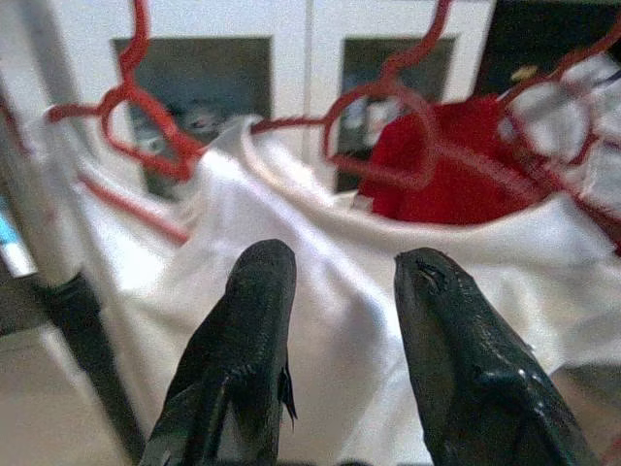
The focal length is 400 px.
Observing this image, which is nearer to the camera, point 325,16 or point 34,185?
point 34,185

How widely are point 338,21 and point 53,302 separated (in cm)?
62.1

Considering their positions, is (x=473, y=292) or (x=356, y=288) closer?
(x=473, y=292)

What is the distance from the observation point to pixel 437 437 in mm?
72

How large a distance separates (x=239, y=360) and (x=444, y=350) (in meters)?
0.034

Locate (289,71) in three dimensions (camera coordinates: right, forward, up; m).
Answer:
(-0.039, 0.673, 0.281)

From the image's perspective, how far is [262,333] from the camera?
0.065 m

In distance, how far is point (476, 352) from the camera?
6.2 centimetres

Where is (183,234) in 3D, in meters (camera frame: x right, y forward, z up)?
(-0.065, 0.199, 0.001)

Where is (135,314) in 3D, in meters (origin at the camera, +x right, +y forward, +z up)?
(-0.097, 0.216, -0.043)

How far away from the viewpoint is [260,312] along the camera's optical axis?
6.9 cm

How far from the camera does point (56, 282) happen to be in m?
0.197

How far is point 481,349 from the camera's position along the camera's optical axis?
62 millimetres

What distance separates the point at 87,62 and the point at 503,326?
64.9 cm

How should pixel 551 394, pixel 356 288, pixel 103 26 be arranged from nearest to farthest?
pixel 551 394 < pixel 356 288 < pixel 103 26

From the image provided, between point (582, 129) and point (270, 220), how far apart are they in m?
0.347

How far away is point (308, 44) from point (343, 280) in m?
0.632

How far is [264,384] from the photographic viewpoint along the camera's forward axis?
62 millimetres

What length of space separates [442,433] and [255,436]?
33mm

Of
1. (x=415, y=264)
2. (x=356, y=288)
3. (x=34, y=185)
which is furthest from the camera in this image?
(x=34, y=185)

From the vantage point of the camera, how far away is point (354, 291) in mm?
116

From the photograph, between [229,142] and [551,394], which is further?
[229,142]

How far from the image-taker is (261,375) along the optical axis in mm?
60
